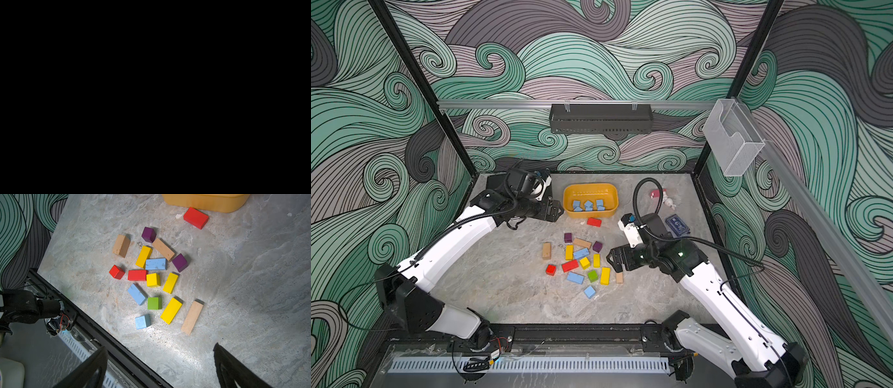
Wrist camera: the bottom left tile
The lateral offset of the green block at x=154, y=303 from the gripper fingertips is 1.2 centimetres left.
